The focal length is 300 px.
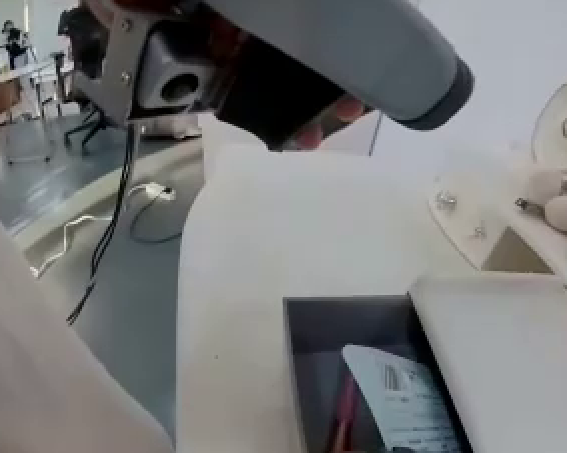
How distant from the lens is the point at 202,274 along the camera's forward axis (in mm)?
282

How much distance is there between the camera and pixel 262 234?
333mm

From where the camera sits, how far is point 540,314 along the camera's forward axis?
146 mm

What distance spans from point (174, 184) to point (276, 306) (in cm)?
174.5

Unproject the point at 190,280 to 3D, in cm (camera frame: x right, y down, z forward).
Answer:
(-8.4, 4.5, 27.6)

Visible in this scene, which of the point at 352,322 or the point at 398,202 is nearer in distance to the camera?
the point at 352,322

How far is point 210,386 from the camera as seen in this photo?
0.627 ft

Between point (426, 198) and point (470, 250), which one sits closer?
point (470, 250)

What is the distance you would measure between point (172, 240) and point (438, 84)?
5.076 ft

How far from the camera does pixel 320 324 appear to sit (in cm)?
17.6

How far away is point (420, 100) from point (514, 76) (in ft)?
1.71

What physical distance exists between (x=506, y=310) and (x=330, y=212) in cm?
24.6

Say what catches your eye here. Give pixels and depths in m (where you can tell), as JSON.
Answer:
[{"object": "drawer", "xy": [306, 366], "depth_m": 0.184}, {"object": "slim red stick", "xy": [342, 412], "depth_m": 0.155}, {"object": "flat printed packet", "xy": [398, 398]}]

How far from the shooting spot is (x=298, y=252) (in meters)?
0.31

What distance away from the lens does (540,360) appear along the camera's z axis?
119mm

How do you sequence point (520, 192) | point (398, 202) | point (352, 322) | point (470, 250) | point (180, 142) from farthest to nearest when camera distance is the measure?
point (180, 142), point (398, 202), point (470, 250), point (520, 192), point (352, 322)

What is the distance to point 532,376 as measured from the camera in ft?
0.37

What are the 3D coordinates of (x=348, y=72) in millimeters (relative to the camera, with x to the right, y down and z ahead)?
(14, -38, 73)
